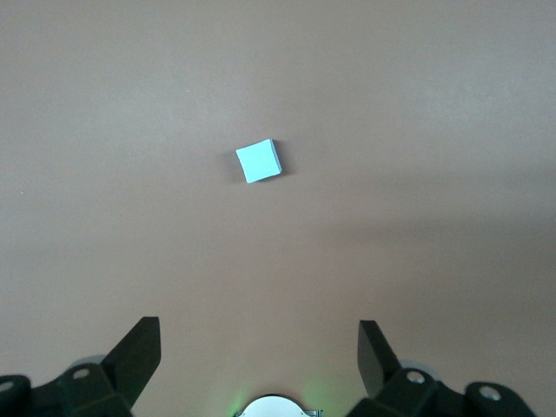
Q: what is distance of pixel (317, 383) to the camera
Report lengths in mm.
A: ~710 mm
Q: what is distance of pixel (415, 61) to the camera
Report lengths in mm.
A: ~579 mm
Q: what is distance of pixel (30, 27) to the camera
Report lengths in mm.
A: ~588 mm
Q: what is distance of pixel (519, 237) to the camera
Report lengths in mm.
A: ~634 mm
